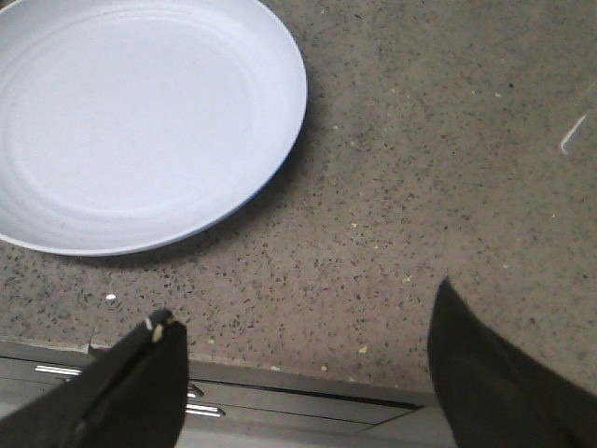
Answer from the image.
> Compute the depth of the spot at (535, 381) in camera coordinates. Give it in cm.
About 7.7cm.
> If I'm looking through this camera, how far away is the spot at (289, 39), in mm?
About 303mm.
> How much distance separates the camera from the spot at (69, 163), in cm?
About 28.7cm.
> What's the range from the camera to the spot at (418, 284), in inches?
About 10.1in.
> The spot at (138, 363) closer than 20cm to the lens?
Yes.
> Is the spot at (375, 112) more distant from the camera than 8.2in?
Yes.
